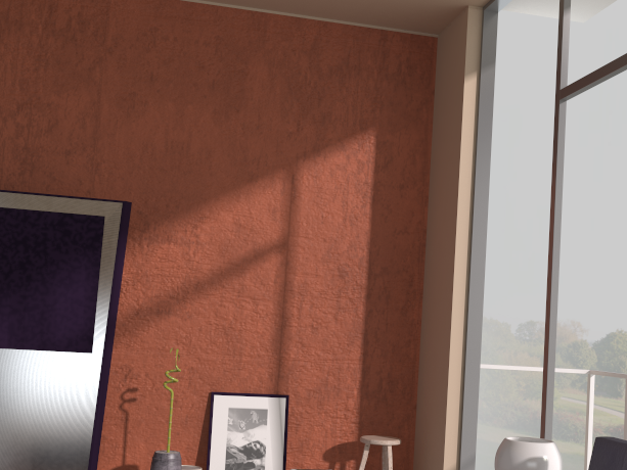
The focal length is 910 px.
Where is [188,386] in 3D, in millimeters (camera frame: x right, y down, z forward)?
(-725, 888, 5356)

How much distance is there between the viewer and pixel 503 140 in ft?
74.8

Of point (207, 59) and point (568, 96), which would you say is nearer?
point (568, 96)

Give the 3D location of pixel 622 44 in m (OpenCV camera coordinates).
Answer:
(7.49, -4.64, 21.60)

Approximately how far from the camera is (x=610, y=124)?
70.6 feet

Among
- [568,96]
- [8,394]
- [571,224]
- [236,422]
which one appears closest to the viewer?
[568,96]

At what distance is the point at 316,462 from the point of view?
544 cm

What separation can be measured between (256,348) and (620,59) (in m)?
2.78

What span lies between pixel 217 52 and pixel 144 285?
1.47 meters

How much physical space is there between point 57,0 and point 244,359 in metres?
2.36

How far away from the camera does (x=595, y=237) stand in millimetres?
21342

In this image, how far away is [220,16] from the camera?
18.3 ft

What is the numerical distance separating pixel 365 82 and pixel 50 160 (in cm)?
194

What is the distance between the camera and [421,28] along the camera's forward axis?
572cm

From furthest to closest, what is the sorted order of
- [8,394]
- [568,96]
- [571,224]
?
[571,224], [8,394], [568,96]

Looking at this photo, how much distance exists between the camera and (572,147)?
21.9m

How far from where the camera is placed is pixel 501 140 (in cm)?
2282

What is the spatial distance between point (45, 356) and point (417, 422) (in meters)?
2.21

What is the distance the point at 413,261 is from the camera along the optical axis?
5662mm

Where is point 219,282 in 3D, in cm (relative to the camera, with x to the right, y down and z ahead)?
(-56, 28, 544)

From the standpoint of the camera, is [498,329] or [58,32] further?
[498,329]

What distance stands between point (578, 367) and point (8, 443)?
18353 mm
